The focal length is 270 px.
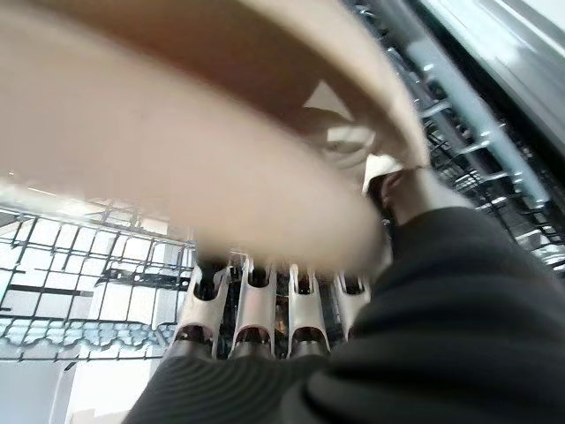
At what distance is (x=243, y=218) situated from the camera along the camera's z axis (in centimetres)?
6.4

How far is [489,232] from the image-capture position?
55mm

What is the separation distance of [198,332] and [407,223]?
71mm

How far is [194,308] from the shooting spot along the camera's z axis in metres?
0.093

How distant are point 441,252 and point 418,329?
0.054ft

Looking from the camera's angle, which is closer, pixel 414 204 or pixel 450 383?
pixel 450 383

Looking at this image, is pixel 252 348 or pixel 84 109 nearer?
pixel 84 109

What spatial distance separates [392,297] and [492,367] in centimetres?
1.8

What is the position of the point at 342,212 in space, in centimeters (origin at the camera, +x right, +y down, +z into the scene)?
(1.7, -0.1, 7.0)

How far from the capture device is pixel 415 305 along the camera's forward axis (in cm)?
5.1

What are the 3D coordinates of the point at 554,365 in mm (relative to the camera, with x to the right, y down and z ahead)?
(39, 21, 38)

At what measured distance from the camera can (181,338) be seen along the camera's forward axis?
8.5 cm

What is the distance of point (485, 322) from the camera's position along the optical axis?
46 millimetres

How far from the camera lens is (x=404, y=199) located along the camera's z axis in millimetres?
71

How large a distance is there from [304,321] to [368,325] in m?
0.035

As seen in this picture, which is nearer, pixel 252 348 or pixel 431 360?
pixel 431 360

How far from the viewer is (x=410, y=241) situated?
0.202ft
